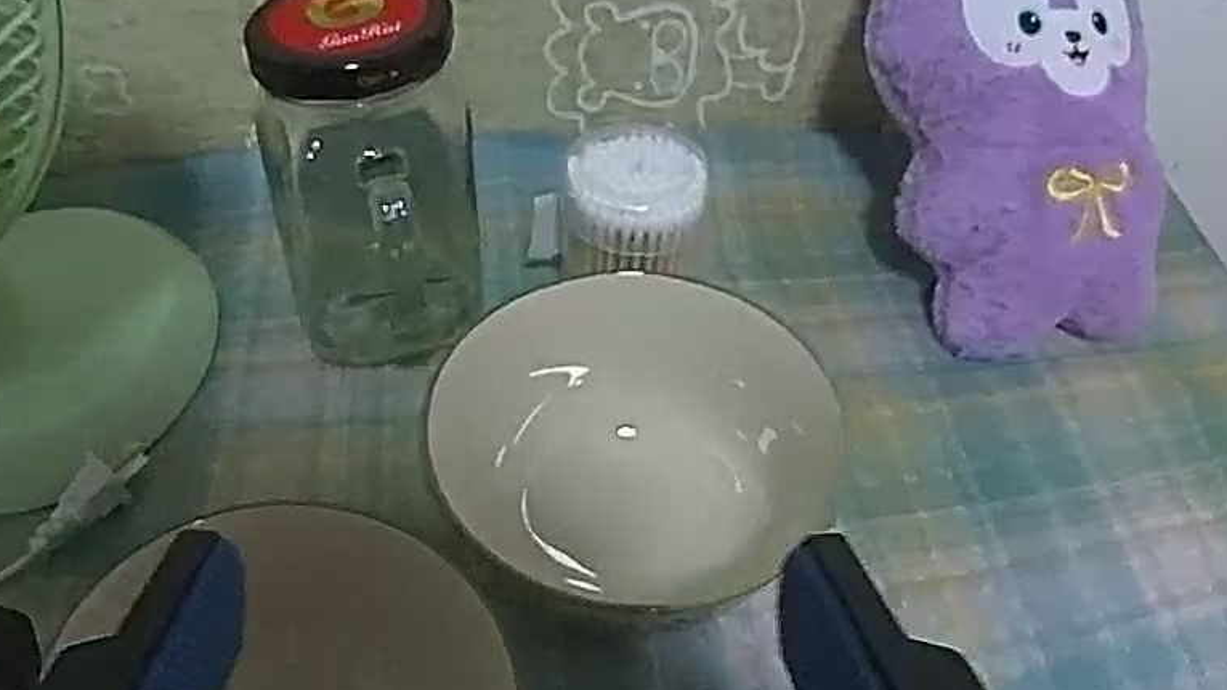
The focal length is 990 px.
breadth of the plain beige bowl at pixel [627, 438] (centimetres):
12.1
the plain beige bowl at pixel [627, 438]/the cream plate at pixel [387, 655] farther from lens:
plain beige bowl
